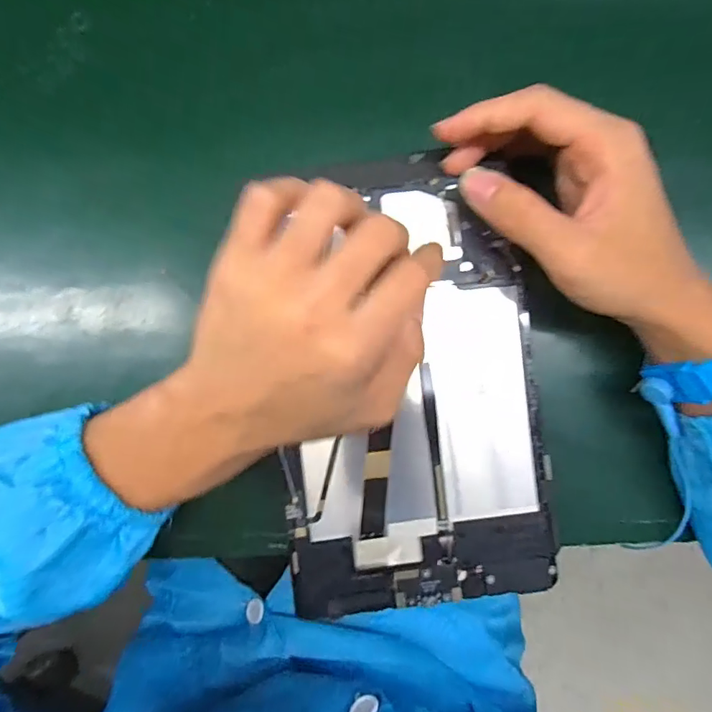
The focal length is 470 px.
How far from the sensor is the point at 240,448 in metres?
0.231

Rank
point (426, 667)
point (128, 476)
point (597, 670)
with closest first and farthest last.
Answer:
point (128, 476)
point (426, 667)
point (597, 670)

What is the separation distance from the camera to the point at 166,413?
0.739 feet

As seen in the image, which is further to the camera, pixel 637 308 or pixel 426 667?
pixel 426 667

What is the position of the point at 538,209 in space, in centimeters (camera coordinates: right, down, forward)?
(8.8, -7.1, 22.6)

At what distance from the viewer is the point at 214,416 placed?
221mm

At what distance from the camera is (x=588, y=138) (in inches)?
8.76

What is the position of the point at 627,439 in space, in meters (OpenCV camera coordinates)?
(0.169, 0.052, 0.292)

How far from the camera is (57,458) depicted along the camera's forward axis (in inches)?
8.82

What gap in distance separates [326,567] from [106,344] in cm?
18.6

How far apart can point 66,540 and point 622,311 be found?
0.283m

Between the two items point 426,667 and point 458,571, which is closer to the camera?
point 458,571

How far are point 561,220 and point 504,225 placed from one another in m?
0.027

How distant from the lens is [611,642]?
1052 millimetres

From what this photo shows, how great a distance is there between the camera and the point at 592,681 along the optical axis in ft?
3.450

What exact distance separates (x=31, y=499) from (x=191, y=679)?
0.289 meters

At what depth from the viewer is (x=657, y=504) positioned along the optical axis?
296 millimetres

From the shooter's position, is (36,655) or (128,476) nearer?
(128,476)

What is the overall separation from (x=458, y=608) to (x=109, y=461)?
35.9 centimetres

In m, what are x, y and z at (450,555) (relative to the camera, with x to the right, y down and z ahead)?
(0.054, 0.113, 0.269)

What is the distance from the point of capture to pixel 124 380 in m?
0.292

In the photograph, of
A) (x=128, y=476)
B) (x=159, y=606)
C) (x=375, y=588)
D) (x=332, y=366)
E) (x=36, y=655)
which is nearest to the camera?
(x=332, y=366)
